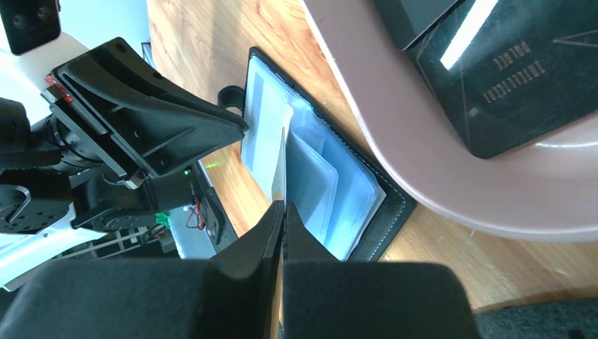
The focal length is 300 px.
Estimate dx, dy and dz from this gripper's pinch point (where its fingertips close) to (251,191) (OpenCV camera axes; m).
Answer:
(-0.038, 0.003, 0.147)

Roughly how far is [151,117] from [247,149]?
75 mm

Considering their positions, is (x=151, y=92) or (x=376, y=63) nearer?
(x=376, y=63)

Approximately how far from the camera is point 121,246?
431.7 cm

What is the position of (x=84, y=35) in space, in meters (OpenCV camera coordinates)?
(-0.365, -0.227, 0.518)

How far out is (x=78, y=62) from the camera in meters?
0.200

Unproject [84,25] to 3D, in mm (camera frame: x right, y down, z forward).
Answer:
(-358, -239, 507)

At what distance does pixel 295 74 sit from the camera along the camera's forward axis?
18.6 cm

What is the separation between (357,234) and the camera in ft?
0.499

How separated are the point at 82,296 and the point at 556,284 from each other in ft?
0.409

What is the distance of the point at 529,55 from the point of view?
7.4 centimetres

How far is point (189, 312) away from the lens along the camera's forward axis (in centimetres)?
3.1

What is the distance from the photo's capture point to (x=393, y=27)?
99 millimetres

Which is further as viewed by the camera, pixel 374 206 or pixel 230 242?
pixel 230 242

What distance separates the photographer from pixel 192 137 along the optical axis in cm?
23.0

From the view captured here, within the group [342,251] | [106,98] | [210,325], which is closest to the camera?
[210,325]

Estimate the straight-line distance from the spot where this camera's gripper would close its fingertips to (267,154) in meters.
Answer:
0.079

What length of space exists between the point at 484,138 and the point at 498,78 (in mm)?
17

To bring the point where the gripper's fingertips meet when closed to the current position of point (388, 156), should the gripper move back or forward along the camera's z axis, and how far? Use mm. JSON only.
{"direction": "back", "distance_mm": 66}

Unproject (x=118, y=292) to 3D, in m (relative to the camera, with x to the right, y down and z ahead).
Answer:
(-0.019, 0.013, 0.032)

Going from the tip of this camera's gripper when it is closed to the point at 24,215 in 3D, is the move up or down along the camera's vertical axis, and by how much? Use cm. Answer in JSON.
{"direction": "down", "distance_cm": 2.5}

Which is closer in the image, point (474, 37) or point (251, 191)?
point (474, 37)

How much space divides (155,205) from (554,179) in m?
0.422

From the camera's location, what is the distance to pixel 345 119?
6.22 inches

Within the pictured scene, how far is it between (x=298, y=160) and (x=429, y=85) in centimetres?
9.0

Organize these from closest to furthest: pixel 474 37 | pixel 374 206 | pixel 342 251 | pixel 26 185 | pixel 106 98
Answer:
pixel 474 37 < pixel 374 206 < pixel 342 251 < pixel 106 98 < pixel 26 185

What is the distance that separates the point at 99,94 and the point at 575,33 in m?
0.233
